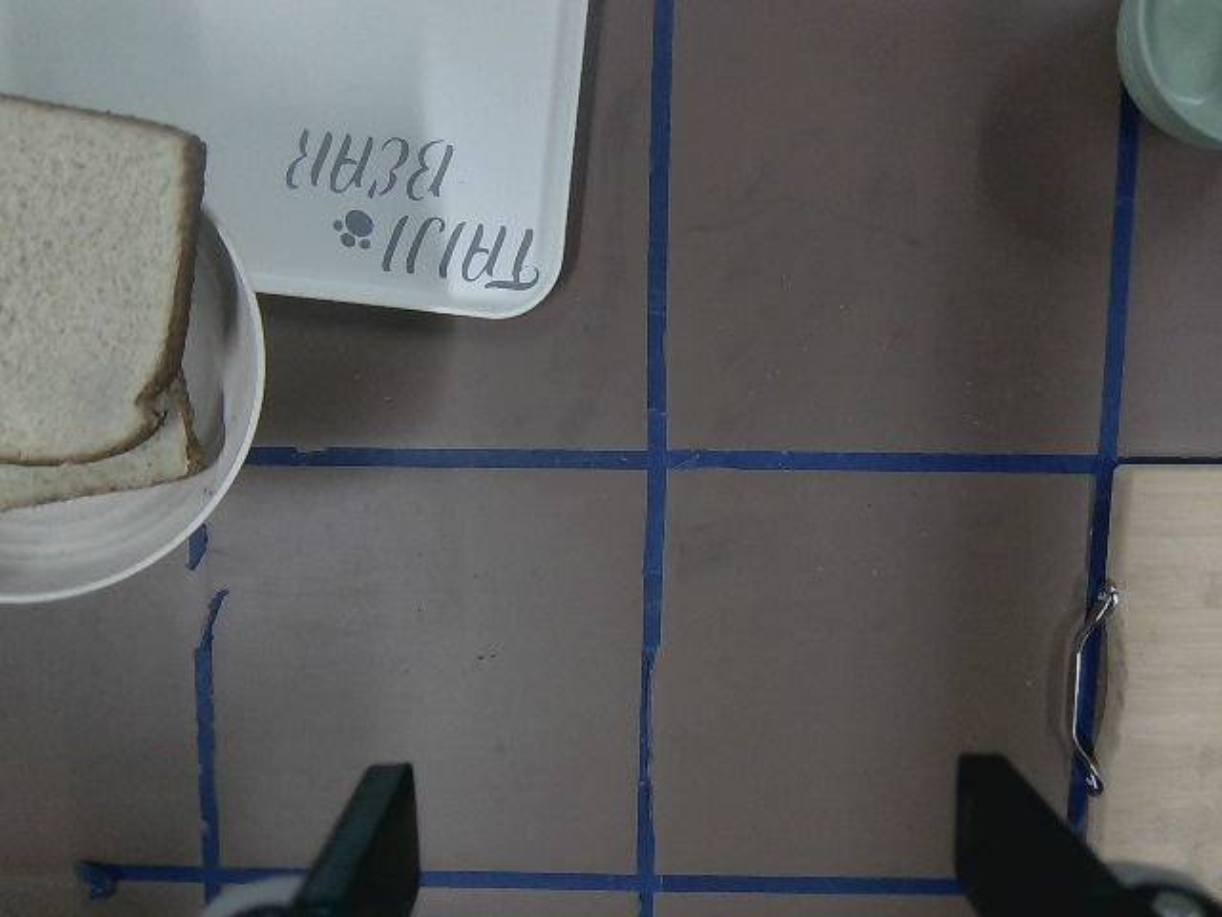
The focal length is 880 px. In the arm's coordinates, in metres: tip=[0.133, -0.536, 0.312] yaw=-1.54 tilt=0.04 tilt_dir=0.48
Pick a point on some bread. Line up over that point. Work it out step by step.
Bread: pixel (100, 190)
Going straight down, the gripper lands at: (650, 533)
Gap right in the picture ≈ -0.190 m
Gap up in the picture ≈ 0.147 m
Picture right, in the arm's axes = (cos(yaw), sin(yaw)) = (cos(-1.54), sin(-1.54)) = (0.031, -1.000)
Picture up, in the arm's axes = (-sin(yaw), cos(yaw)) = (1.000, 0.031)
Move = gap right · picture right + gap up · picture up = -0.190 · (0.031, -1.000) + 0.147 · (1.000, 0.031) = (0.141, 0.195) m
Goal = tip + move = (0.133, -0.536) + (0.141, 0.195) = (0.274, -0.341) m
Distance to move = √(0.141² + 0.195²) = 0.241 m
Already lined up (within 0.02 m)? 0.241 ≥ 0.02, so no
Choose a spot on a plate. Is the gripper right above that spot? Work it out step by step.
Plate: pixel (65, 549)
Going straight down, the gripper lands at: (650, 533)
Gap right in the picture ≈ -0.236 m
Gap up in the picture ≈ 0.016 m
Picture right, in the arm's axes = (cos(yaw), sin(yaw)) = (cos(-1.54), sin(-1.54)) = (0.031, -1.000)
Picture up, in the arm's axes = (-sin(yaw), cos(yaw)) = (1.000, 0.031)
Move = gap right · picture right + gap up · picture up = -0.236 · (0.031, -1.000) + 0.016 · (1.000, 0.031) = (0.009, 0.236) m
Goal = tip + move = (0.133, -0.536) + (0.009, 0.236) = (0.142, -0.300) m
Distance to move = √(0.009² + 0.236²) = 0.236 m
Lined up (within 0.02 m)? 0.236 ≥ 0.02, so no
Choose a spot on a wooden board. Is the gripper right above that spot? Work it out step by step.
Wooden board: pixel (1156, 812)
Going straight down, the gripper lands at: (650, 533)
Gap right in the picture ≈ 0.272 m
Gap up in the picture ≈ -0.157 m
Picture right, in the arm's axes = (cos(yaw), sin(yaw)) = (cos(-1.54), sin(-1.54)) = (0.031, -1.000)
Picture up, in the arm's axes = (-sin(yaw), cos(yaw)) = (1.000, 0.031)
Move = gap right · picture right + gap up · picture up = 0.272 · (0.031, -1.000) + (-0.157) · (1.000, 0.031) = (-0.149, -0.277) m
Goal = tip + move = (0.133, -0.536) + (-0.149, -0.277) = (-0.016, -0.813) m
Distance to move = √((-0.149)² + (-0.277)²) = 0.315 m
Lined up (within 0.02 m)? 0.315 ≥ 0.02, so no
